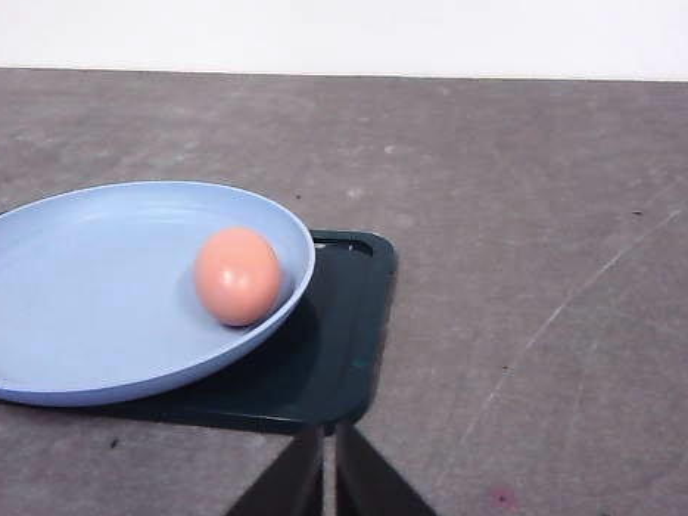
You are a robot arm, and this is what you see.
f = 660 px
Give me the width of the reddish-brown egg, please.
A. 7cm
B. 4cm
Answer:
B
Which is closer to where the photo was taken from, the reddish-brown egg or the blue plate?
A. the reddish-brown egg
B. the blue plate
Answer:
A
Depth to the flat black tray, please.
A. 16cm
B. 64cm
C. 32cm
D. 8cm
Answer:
C
